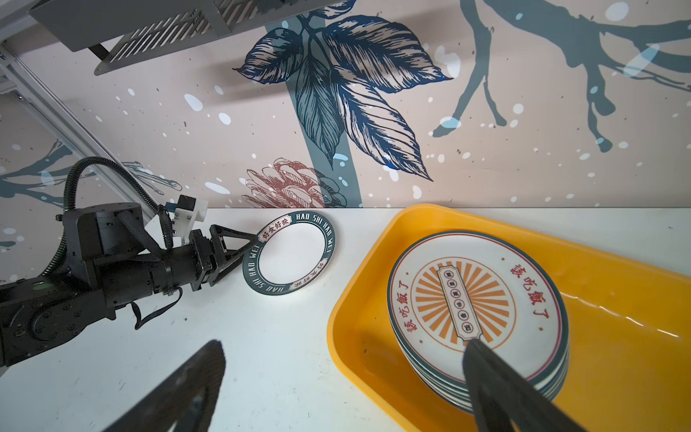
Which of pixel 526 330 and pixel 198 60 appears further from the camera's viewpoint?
pixel 198 60

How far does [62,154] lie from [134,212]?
46.0 cm

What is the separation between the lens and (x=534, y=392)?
6.8 centimetres

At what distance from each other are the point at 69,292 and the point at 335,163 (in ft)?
1.285

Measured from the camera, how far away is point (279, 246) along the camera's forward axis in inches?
18.72

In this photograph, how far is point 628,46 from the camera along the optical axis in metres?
0.269

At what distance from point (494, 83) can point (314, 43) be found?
0.254m

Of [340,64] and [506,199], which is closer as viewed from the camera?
[340,64]

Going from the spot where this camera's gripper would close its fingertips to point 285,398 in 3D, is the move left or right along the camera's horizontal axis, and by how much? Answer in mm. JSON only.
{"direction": "left", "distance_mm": 73}

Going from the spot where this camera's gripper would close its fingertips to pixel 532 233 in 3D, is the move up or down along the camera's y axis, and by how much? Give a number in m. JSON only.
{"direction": "up", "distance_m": 0.026}

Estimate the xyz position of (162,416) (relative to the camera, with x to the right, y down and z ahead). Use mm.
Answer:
(-48, 50, 63)

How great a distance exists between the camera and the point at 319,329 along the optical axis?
35.3 centimetres

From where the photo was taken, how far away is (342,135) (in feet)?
1.422

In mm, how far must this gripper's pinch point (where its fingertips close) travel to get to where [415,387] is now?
248

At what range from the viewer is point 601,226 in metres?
0.358

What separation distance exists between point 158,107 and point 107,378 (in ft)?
1.486

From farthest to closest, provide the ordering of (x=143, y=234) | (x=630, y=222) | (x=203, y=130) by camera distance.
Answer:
1. (x=203, y=130)
2. (x=630, y=222)
3. (x=143, y=234)

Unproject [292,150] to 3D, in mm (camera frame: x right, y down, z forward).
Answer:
(-103, -114, 480)

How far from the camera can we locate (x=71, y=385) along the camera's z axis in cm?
38.4

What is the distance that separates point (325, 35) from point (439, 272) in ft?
1.117

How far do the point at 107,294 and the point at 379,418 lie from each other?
13.77 inches

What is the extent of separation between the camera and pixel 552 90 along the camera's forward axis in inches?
12.37

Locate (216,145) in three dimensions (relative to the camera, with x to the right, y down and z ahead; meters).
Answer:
(-0.272, -0.132, 0.515)

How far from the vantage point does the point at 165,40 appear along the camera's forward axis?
0.250 metres

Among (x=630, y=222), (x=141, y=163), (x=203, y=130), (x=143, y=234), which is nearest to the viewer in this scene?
(x=143, y=234)

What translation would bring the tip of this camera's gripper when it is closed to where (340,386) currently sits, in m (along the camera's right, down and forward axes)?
(-0.004, 0.151, 0.205)

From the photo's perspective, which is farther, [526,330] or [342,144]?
[342,144]
